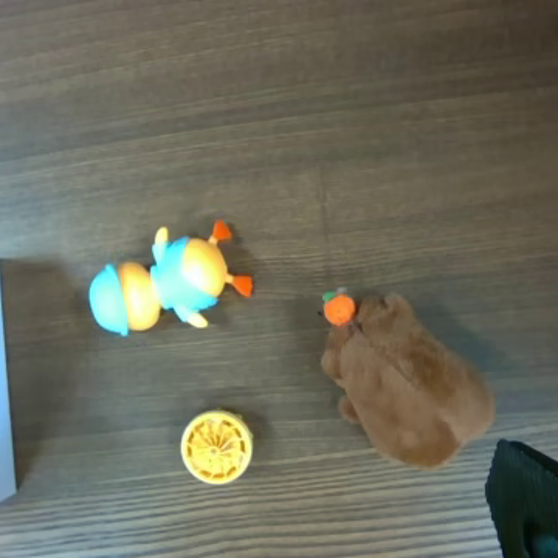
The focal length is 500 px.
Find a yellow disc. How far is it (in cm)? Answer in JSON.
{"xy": [219, 434], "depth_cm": 36.3}
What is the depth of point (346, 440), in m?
0.379
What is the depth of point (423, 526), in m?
0.367
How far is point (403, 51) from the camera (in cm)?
41.2
